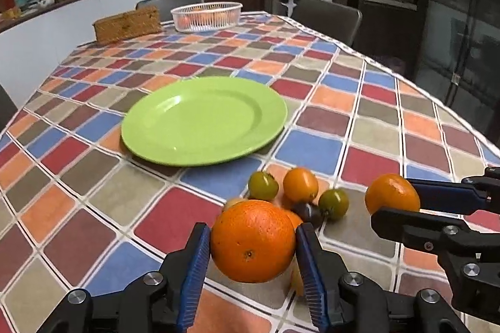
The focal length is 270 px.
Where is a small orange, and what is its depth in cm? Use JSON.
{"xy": [251, 235], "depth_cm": 11.2}
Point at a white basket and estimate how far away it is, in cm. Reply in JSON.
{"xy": [202, 16], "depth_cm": 79.6}
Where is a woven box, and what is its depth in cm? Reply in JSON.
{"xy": [144, 20], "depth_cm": 80.9}
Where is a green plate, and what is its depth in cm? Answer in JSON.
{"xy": [213, 119], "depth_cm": 34.9}
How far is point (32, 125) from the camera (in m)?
0.38
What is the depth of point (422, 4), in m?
1.04
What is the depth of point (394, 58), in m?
2.12
